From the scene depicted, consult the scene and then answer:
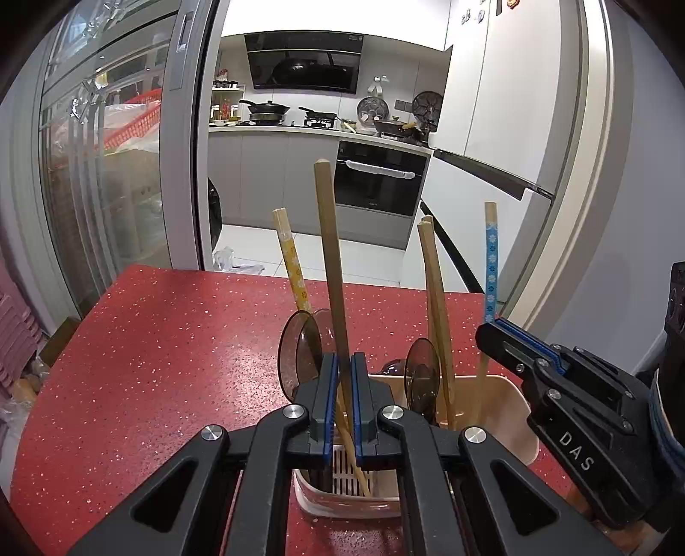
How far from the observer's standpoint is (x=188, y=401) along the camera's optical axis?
23.8 centimetres

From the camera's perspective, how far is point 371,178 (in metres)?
1.657

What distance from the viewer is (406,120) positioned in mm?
1801

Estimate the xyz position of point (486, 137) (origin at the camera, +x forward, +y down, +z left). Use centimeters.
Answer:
(57.8, -44.1, -40.2)

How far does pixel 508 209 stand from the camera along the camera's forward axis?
48.8cm

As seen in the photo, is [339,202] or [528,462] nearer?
[528,462]

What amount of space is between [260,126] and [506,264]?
1.722 metres

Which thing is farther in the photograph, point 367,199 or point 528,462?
point 367,199

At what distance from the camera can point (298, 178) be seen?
1686 millimetres

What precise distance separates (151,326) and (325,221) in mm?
362

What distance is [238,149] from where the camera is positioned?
1.565 meters

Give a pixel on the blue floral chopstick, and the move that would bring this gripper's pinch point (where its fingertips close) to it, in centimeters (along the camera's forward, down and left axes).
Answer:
[491, 264], offset (0.9, -5.1, -8.7)

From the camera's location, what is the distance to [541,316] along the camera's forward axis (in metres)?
0.379

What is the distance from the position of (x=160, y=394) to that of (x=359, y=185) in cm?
171.2

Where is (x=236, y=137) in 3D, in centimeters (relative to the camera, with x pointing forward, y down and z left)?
(151.4, -109.4, 76.6)

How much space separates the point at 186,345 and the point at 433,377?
30.7cm

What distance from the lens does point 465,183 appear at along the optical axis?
0.736 metres

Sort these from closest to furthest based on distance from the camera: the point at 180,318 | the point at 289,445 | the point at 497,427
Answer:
the point at 289,445 < the point at 497,427 < the point at 180,318

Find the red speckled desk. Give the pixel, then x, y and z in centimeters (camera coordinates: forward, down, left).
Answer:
(171, 351), at (28.7, 7.7, 22.7)

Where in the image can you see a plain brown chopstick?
(326, 257)
